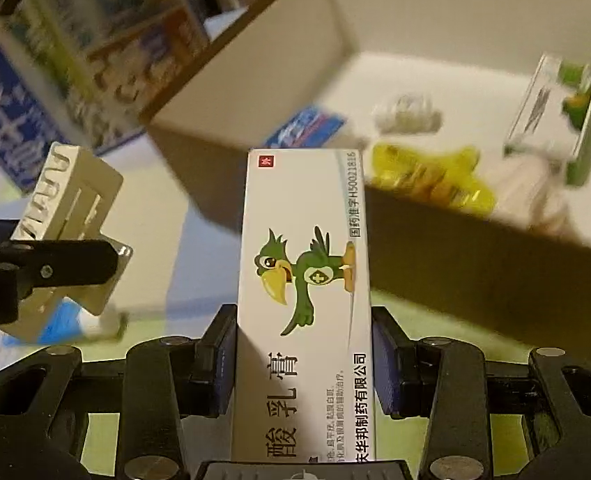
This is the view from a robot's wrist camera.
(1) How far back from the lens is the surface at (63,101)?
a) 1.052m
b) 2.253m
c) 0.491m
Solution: c
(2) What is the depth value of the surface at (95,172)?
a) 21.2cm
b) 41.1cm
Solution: a
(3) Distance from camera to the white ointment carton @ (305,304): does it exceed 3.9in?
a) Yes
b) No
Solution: a
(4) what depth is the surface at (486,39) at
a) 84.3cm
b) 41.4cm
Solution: b
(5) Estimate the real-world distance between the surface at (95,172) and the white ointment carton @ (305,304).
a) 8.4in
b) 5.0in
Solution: b
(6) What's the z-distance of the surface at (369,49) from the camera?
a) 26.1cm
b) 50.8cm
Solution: b
